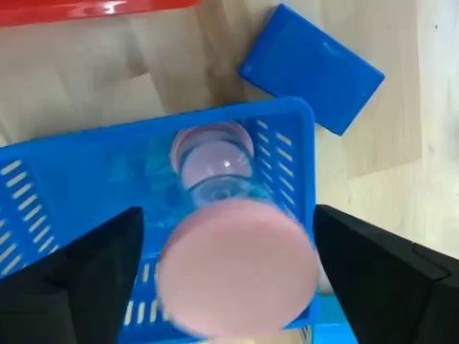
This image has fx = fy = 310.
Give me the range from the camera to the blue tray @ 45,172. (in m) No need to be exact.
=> Approx. 0.17 m.
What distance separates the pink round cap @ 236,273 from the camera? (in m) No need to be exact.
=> Approx. 0.08 m.
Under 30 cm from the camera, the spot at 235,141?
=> Yes.
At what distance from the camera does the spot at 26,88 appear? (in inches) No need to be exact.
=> Approx. 6 in.
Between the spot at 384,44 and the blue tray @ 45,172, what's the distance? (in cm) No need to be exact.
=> Approx. 19 cm.
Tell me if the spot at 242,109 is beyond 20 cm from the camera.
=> No.
